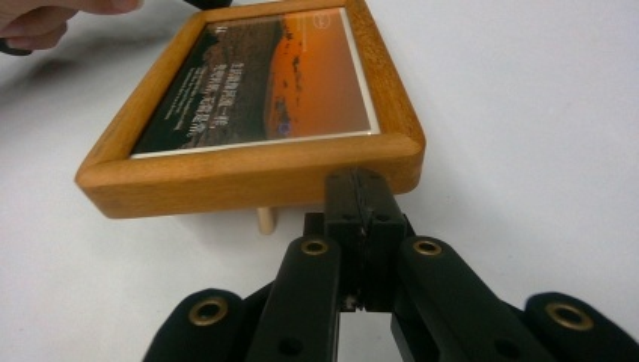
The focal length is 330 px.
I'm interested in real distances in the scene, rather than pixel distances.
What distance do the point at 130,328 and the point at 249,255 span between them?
0.059 metres

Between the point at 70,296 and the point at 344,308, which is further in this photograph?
the point at 70,296

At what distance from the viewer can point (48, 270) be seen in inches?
6.29

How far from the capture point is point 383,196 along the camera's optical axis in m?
0.084

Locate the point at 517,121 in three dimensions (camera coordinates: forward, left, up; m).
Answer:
(0.182, -0.111, 0.033)

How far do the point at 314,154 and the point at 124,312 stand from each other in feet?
0.391

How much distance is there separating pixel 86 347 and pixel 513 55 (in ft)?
0.924

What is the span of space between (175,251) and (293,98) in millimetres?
93

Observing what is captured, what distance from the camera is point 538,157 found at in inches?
6.67

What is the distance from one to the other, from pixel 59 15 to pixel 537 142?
302mm

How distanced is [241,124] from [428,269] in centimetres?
9.0

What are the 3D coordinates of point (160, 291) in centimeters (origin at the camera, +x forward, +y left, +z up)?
(15.0, 7.3, -5.1)

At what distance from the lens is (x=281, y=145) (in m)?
0.102

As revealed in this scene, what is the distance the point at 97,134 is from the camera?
20.6cm

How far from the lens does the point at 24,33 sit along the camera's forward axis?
211mm

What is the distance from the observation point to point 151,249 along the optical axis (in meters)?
0.161

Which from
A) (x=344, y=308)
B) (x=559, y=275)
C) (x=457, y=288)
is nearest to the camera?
(x=457, y=288)

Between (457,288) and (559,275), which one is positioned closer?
(457,288)

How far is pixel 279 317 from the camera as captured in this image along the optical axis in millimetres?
53

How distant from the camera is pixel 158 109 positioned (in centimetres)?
14.9

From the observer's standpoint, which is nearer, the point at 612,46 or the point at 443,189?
the point at 443,189

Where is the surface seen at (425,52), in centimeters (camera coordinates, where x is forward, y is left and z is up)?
(21.9, -7.2, 8.6)

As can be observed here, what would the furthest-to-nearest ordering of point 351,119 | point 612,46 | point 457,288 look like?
point 612,46 → point 351,119 → point 457,288
